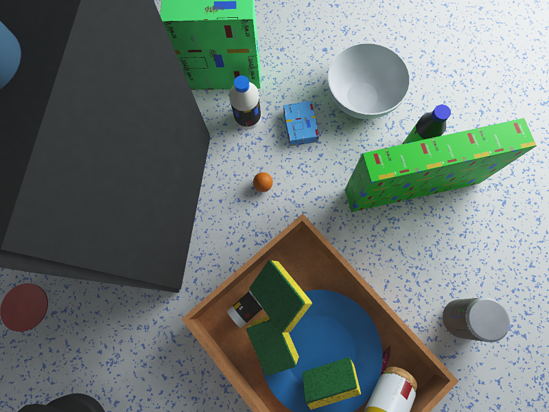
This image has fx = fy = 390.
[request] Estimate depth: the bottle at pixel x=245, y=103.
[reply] 786 millimeters
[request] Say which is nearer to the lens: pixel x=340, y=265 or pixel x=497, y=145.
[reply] pixel x=497, y=145
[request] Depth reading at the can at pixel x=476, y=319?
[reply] 662 millimeters
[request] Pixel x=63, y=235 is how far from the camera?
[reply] 366 millimeters
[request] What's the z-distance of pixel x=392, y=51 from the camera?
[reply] 845 millimeters
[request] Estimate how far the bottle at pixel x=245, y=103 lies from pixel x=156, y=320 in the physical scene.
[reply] 473 millimeters
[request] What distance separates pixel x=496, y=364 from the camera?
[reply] 744 millimeters
